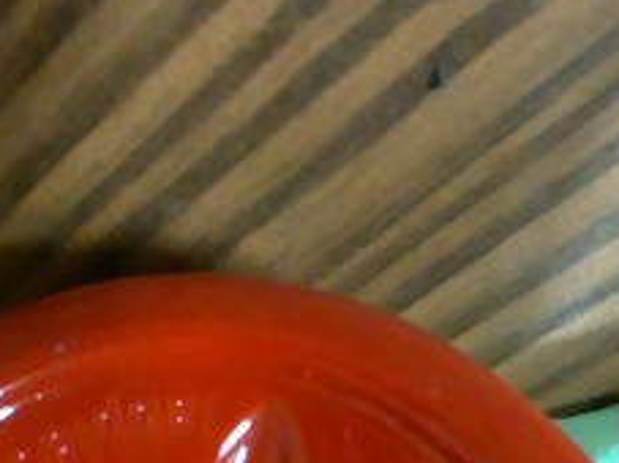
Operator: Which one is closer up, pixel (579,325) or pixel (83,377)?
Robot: pixel (83,377)
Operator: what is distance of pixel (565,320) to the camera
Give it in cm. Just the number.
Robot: 8.5
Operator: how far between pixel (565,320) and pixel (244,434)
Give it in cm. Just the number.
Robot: 3.6
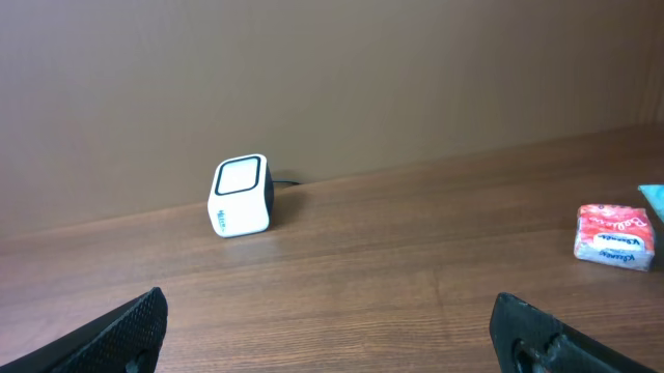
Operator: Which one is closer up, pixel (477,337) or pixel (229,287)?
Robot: pixel (477,337)
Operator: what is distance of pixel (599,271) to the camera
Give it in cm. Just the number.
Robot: 32.1
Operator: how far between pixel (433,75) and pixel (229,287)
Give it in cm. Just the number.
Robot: 45.3
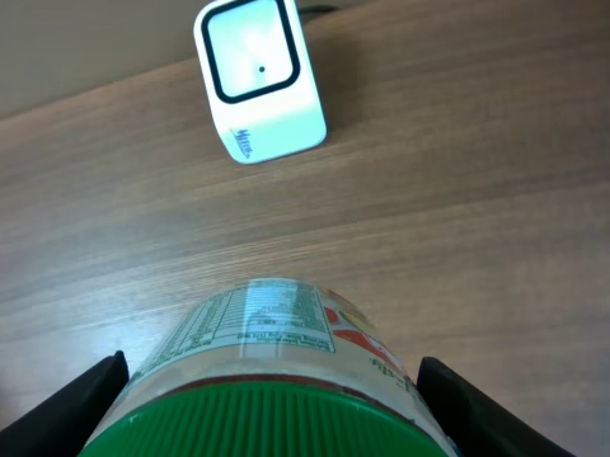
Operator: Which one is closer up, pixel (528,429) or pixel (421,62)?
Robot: pixel (528,429)
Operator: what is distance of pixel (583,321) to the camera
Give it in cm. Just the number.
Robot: 29.6
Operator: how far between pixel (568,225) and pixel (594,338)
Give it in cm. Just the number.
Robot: 8.1
